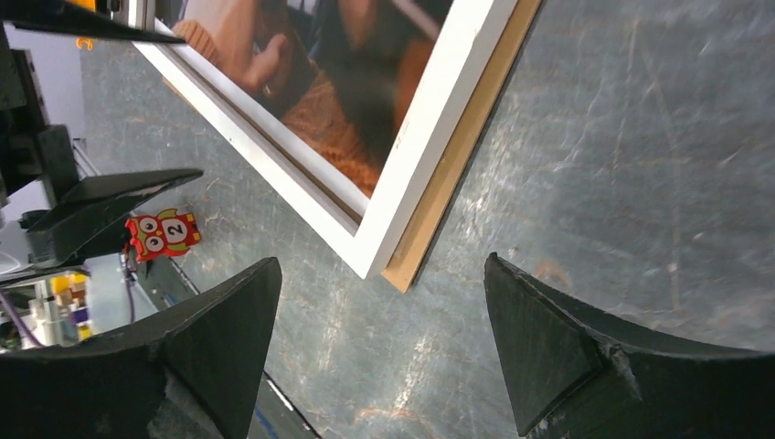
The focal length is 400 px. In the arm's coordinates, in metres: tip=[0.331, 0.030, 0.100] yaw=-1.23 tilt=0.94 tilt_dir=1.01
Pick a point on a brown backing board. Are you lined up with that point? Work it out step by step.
Brown backing board: at (399, 273)
Spot straight below the gripper: (493, 224)
Offset right in the image ≈ -0.063 m
Offset up in the image ≈ -0.042 m
Image right, in the arm's axes = (cos(yaw), sin(yaw)) = (cos(-1.23), sin(-1.23)) = (0.334, -0.942)
Image up, in the arm's axes = (-sin(yaw), cos(yaw)) = (0.942, 0.334)
Move = offset right * image right + offset up * image up = -0.063 * (0.334, -0.942) + (-0.042) * (0.942, 0.334) = (-0.061, 0.045) m
New position = tip + move = (0.331, 0.030) + (-0.061, 0.045) = (0.270, 0.075) m
Distance to move = sqrt((-0.061)^2 + 0.045^2) = 0.076 m
Lined up (within 0.02 m)? 0.076 >= 0.02, so no
